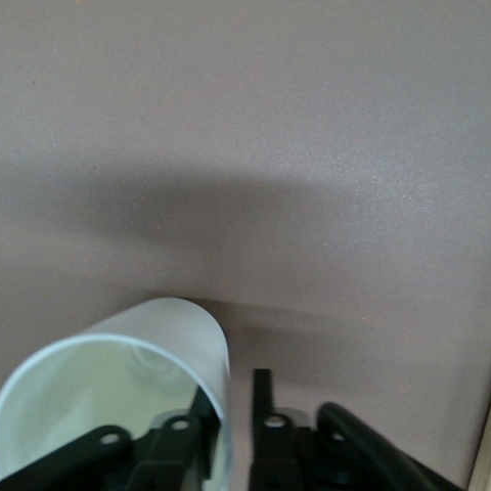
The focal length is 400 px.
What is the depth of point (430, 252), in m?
0.186
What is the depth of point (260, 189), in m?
0.187
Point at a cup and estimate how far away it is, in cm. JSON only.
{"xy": [136, 367], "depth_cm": 19.4}
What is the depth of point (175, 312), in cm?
16.6
